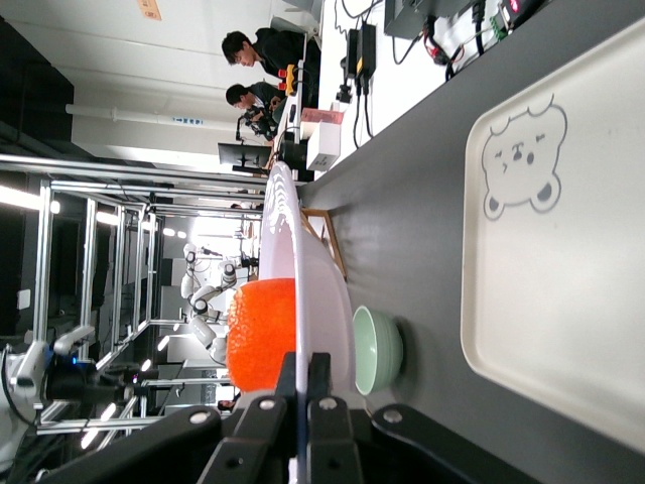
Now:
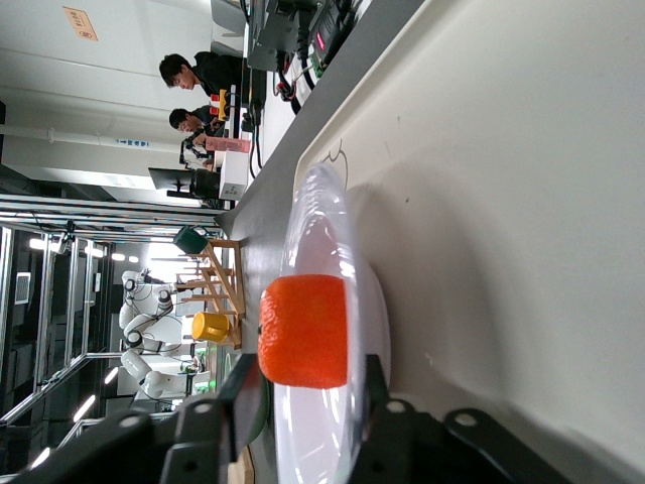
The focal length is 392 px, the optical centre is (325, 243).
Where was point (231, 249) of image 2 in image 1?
[322, 218]
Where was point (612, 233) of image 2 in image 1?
out of view
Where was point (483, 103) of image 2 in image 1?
out of view
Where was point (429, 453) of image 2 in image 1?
on the gripper
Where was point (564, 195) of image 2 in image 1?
out of view
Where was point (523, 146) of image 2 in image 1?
out of view
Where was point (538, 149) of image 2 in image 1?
out of view
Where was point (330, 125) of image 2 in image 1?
[541, 81]
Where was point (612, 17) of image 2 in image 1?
out of view
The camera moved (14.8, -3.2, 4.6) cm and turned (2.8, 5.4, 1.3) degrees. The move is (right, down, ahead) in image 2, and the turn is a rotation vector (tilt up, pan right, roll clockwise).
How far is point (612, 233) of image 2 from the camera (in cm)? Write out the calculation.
In image 1: out of view, so can't triangulate
Estimated depth ≈ 10.0 cm
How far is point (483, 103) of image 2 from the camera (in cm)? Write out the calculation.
In image 1: out of view, so can't triangulate
Estimated depth ≈ 15.1 cm
